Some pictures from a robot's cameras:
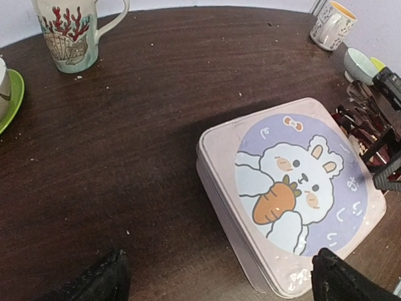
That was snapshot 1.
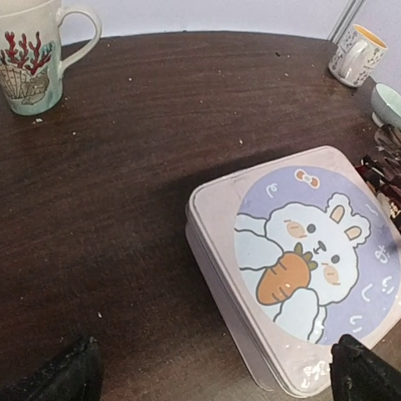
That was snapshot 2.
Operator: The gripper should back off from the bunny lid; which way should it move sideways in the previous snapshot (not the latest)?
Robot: left
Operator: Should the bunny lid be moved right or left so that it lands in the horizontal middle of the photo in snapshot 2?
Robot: left
